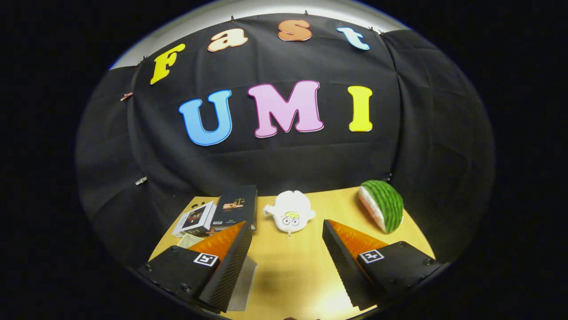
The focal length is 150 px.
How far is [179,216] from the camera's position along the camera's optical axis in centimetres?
62.2

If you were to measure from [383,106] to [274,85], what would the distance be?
66.2cm

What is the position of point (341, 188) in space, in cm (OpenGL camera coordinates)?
(35.5, -17.3, -91.9)

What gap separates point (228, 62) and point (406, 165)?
1.324 metres

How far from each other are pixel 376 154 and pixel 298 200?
663 mm

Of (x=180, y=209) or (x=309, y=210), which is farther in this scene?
(x=180, y=209)

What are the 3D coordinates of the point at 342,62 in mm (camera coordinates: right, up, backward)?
(300, 652, -557)

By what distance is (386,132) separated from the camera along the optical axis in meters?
0.771

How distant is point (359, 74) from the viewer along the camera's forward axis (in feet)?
1.948

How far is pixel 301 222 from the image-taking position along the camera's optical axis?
49.6 cm

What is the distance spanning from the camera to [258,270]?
35.4cm

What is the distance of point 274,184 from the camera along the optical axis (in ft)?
2.794

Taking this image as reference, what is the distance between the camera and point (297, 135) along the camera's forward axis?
73.6cm

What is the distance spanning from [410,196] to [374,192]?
0.591 meters

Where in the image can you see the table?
(288, 275)

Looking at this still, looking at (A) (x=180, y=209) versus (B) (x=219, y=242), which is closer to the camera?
(B) (x=219, y=242)

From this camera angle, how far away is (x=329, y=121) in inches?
28.20

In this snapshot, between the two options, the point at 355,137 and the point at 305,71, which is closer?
the point at 305,71
